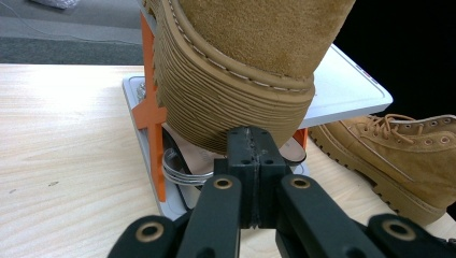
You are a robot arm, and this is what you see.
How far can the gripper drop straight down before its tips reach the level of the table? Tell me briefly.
The tips are 19.4 centimeters up.

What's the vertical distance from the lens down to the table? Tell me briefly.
It's 27.5 centimeters up.

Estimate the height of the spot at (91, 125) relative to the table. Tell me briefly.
Its height is 0.0 centimeters.

